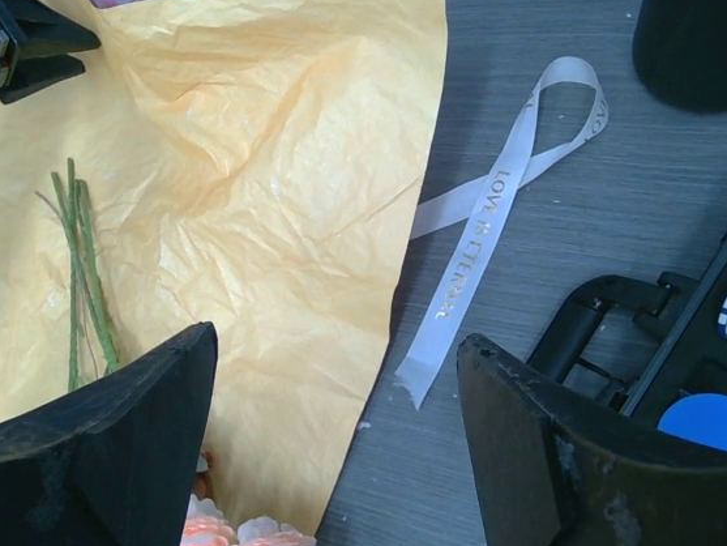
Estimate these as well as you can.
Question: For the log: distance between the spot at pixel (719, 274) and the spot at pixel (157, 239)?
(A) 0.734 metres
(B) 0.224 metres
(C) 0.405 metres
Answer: C

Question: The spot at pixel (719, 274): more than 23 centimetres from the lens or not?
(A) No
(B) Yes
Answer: B

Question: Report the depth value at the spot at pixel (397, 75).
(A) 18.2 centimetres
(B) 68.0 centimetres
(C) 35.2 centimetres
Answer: C

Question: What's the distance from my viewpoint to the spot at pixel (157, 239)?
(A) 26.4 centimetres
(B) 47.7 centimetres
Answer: B

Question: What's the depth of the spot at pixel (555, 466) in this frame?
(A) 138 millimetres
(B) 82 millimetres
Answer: B

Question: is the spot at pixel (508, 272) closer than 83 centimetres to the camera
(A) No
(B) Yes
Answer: B

